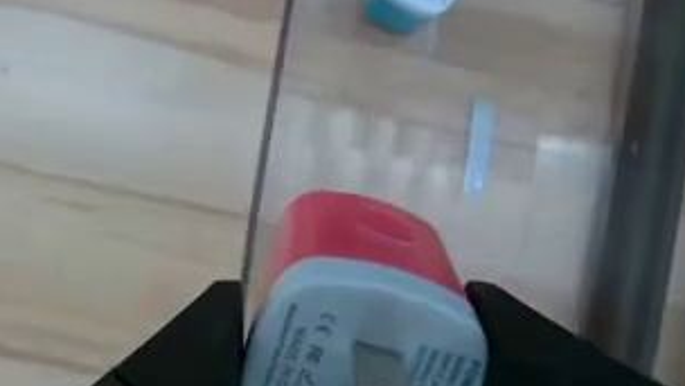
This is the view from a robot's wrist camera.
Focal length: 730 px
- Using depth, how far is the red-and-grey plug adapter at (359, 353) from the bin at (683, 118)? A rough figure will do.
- Approximately 286 mm.
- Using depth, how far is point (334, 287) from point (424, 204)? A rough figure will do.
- Approximately 220 mm.
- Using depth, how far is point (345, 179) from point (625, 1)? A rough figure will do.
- Approximately 147 mm.
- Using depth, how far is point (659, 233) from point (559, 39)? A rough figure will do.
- Approximately 94 mm.
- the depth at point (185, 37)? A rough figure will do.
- Approximately 285 mm.
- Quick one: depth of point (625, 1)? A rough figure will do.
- Approximately 326 mm.
